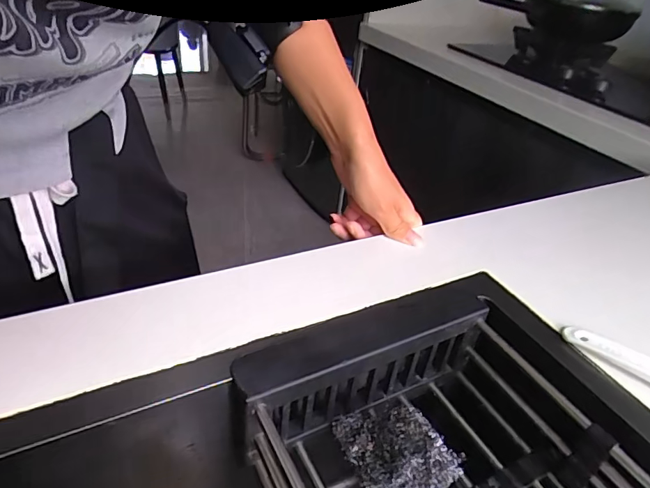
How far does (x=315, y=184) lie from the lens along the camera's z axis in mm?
2040

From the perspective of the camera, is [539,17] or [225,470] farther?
[539,17]

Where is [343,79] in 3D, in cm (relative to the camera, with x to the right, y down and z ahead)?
(1.7, -15.1, 42.2)

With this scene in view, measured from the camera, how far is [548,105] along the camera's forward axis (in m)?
1.139

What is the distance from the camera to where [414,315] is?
370 millimetres

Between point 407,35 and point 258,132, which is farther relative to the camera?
point 258,132

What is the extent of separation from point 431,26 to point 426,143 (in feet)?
1.775

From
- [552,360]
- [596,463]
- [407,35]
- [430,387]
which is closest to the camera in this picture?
[596,463]

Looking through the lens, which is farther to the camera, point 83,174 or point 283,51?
point 283,51

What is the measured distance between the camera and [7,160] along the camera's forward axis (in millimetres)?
324

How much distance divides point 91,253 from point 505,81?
4.098ft

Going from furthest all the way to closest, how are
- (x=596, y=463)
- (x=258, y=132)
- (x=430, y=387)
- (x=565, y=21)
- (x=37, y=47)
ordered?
(x=258, y=132), (x=565, y=21), (x=430, y=387), (x=596, y=463), (x=37, y=47)

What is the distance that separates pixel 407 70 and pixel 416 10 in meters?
0.467

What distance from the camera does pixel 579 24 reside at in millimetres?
1172

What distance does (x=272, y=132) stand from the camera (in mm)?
2412

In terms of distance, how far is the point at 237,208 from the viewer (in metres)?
2.715

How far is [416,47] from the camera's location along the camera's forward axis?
1.669 meters

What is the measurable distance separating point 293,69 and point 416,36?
56.24 inches

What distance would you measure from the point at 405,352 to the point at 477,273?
11.8 cm

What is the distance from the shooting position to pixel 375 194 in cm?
42.6

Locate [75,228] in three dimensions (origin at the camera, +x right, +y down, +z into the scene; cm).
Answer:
(-20.4, -1.3, 38.4)

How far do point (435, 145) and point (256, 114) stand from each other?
4.159 feet

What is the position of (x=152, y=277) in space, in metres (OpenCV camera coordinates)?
(-0.172, 0.033, 0.470)
